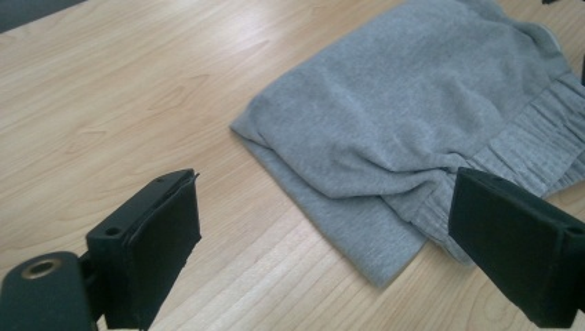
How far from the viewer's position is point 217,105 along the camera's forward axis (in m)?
0.257

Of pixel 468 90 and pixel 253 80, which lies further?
pixel 253 80

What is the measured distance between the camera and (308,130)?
0.698 ft

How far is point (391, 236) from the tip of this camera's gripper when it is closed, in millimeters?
96

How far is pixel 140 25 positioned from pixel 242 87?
5.68 inches

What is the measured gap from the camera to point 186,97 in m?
0.261

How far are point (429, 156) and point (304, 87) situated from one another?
0.102m

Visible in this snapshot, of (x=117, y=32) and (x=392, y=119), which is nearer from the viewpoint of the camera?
(x=392, y=119)

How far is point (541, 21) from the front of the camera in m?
0.319

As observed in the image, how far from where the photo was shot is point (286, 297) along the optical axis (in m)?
0.181

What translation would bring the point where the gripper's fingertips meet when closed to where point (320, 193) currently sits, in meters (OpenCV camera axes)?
(0.009, 0.012, 0.094)

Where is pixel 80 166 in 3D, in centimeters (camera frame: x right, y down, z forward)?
(-16.2, 0.1, 22.6)

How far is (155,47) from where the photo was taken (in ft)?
0.964

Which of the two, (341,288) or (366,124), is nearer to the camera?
(341,288)

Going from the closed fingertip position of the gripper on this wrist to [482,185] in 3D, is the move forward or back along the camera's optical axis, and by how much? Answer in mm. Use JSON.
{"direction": "back", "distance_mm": 32}

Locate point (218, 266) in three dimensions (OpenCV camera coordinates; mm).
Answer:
(-48, 65, 190)

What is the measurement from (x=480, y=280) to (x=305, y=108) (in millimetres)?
162

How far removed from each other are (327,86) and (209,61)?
12.8 cm

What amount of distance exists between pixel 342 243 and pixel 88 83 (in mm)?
261

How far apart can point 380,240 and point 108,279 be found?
154mm

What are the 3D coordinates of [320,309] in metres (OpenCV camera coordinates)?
(0.016, 0.086, 0.178)

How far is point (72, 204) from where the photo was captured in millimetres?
211

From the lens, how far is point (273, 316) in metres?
0.176

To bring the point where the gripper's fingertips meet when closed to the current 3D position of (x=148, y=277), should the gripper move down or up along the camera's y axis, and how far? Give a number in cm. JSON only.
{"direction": "down", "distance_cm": 1.9}

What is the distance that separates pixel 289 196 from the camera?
0.215 meters

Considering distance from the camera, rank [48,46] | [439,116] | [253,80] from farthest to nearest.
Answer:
[48,46] > [253,80] > [439,116]

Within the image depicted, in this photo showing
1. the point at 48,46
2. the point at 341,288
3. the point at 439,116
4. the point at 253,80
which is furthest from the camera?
the point at 48,46
